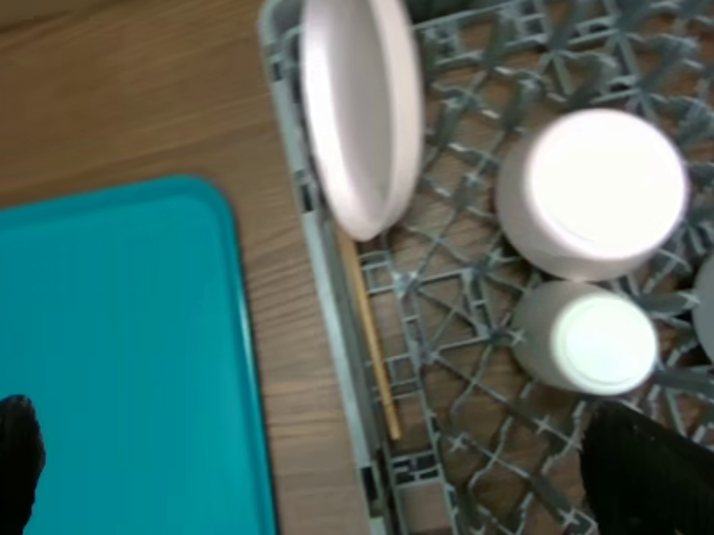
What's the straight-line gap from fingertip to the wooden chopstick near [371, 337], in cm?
33.2 cm.
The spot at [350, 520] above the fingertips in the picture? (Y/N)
N.
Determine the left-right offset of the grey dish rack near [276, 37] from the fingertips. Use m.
Left 0.026 m.
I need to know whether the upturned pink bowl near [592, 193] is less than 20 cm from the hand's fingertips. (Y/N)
N.
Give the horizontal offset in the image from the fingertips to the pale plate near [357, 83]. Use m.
Right 0.029 m.
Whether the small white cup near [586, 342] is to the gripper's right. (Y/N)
Y.
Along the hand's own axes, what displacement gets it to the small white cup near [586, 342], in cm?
Right 15.7 cm, down 12.7 cm, forward 19.4 cm.
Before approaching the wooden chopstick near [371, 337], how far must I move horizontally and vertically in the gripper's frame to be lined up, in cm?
Right 4.4 cm, down 18.1 cm.
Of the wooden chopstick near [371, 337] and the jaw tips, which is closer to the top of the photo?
The wooden chopstick near [371, 337].
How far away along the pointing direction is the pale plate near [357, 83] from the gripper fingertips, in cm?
30.9 cm.
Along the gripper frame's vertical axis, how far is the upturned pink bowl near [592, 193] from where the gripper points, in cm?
Down 6.2 cm.
